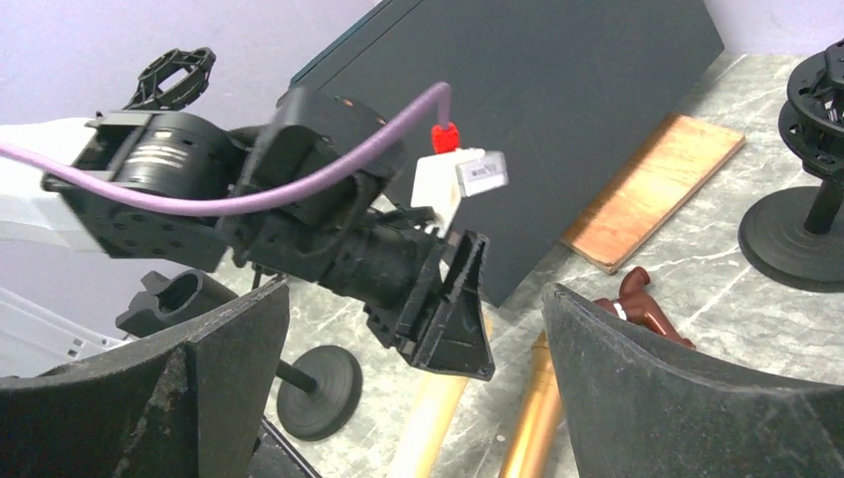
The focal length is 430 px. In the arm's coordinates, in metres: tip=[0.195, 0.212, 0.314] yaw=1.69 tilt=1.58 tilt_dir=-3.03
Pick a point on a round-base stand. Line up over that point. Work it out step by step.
Round-base stand: pixel (317, 398)
Where the gripper would land: (569, 476)
Error right in the image ≈ -0.258 m
Error up in the image ≈ 0.096 m
Image right, in the arm's axes = (cos(yaw), sin(yaw)) = (cos(1.69), sin(1.69)) = (-0.119, 0.993)
Image up, in the arm's axes = (-sin(yaw), cos(yaw)) = (-0.993, -0.119)
Move = error right · image right + error up · image up = -0.258 · (-0.119, 0.993) + 0.096 · (-0.993, -0.119) = (-0.065, -0.268) m
New position = tip + move = (0.195, 0.212) + (-0.065, -0.268) = (0.130, -0.056) m
Distance to move = √((-0.065)² + (-0.268)²) = 0.276 m
Lined up to begin with (within 0.02 m)? 0.276 ≥ 0.02, so no
